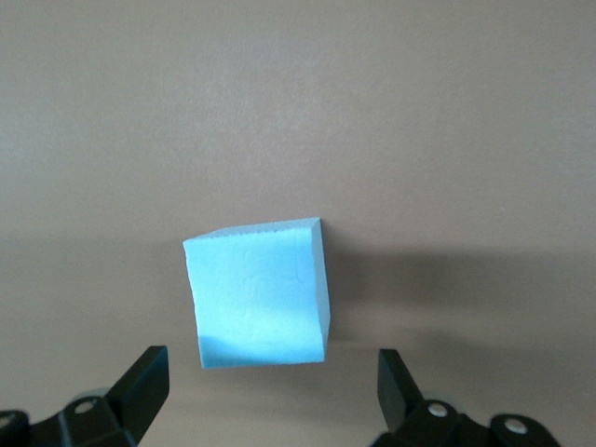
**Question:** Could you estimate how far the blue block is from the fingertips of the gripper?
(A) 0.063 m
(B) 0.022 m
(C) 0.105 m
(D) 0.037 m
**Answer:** (D) 0.037 m

